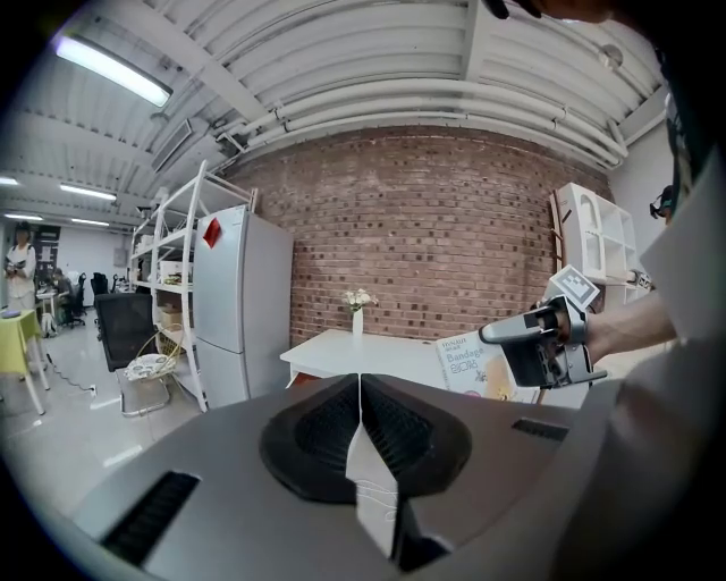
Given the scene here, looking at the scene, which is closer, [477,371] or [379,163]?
[477,371]

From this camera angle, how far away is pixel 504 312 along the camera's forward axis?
42.32 inches

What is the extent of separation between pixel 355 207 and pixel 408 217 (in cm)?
43.4

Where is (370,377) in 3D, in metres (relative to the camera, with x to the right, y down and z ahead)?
(0.005, 0.053, 0.100)

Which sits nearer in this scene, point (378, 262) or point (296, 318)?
point (378, 262)

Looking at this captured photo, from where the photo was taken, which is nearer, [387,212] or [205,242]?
[205,242]

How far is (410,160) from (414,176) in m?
0.167

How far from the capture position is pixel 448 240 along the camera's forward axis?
1.157m

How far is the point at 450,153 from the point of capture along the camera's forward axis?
1116 millimetres

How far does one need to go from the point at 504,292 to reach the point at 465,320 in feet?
1.226

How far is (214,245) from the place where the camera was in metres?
0.857

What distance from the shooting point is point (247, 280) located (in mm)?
917

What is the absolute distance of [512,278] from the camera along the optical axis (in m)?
1.054

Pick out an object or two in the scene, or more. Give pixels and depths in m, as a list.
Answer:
- box (472,364): 0.178 m

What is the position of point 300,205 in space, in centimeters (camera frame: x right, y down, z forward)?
(-57.3, -79.4, 141.7)

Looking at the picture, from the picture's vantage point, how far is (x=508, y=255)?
41.57 inches

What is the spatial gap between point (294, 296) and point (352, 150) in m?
1.434

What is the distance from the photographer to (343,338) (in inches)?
46.25
